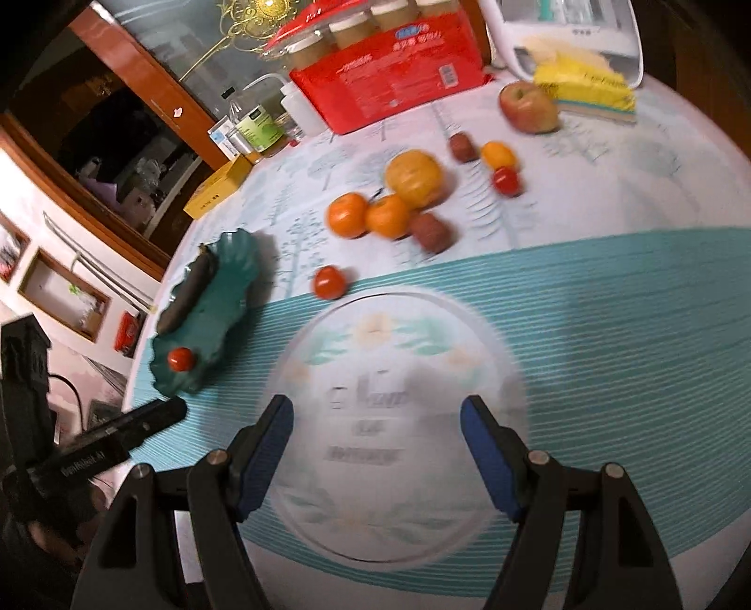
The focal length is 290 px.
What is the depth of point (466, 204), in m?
0.225
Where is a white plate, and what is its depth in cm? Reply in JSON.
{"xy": [488, 346], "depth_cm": 16.8}
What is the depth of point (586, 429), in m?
0.120
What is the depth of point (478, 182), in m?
0.232
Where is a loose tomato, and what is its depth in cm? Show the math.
Pixel: (330, 282)
Opposite edges: (317, 270), (343, 296)
Size in the image = √((343 - 317)² + (296 - 270)²) = 37 px
Real size ≈ 3.0 cm
Depth = focal length × real size / size in the image = 290 × 3.0 / 37 = 23.5 cm
